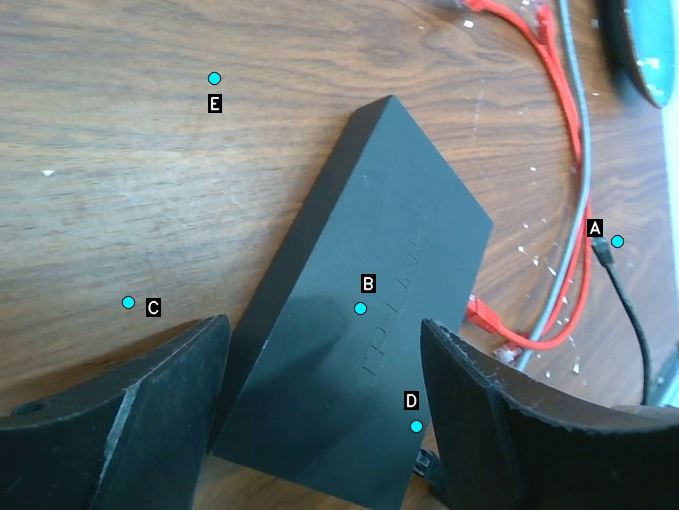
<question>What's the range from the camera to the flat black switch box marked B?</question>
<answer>165 mm</answer>
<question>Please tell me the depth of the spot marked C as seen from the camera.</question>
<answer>135 mm</answer>
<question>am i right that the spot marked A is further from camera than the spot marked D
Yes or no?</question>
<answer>Yes</answer>
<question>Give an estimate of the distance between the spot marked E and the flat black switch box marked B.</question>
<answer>105 mm</answer>
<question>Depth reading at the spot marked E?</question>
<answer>156 mm</answer>
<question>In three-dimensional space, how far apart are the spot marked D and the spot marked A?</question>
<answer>392 mm</answer>
